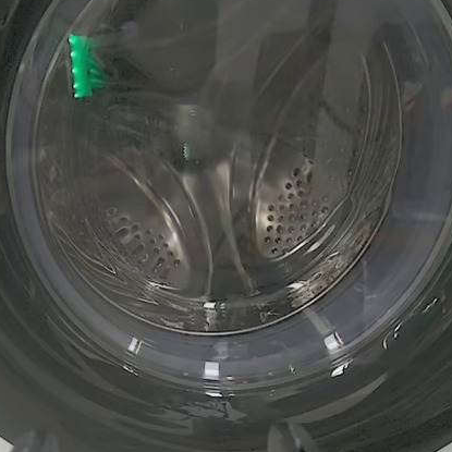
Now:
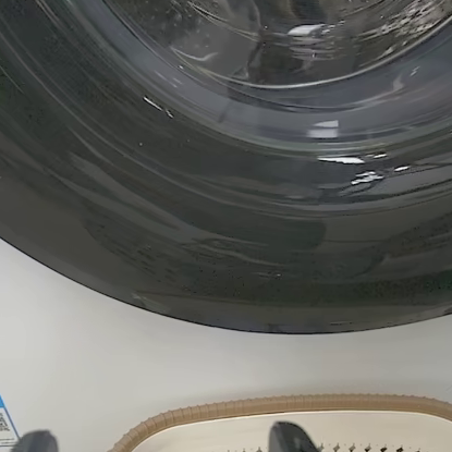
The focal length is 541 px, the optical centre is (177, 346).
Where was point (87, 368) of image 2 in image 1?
out of view
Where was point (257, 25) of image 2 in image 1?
[190, 304]
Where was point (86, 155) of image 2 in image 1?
[77, 391]
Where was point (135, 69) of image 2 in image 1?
[111, 337]
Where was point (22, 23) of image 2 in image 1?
[42, 320]
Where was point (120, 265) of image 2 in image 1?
out of view
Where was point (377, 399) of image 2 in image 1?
out of view
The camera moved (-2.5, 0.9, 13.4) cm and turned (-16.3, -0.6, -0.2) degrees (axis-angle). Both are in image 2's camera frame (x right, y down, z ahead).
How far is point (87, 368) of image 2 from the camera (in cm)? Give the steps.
Match in image 1: out of view, so can't triangulate
Depth by eye ≈ 38.2 cm
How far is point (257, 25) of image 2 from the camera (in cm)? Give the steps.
Match in image 1: (190, 304)
Lens distortion: too large to triangulate
Depth by eye ≈ 26.6 cm
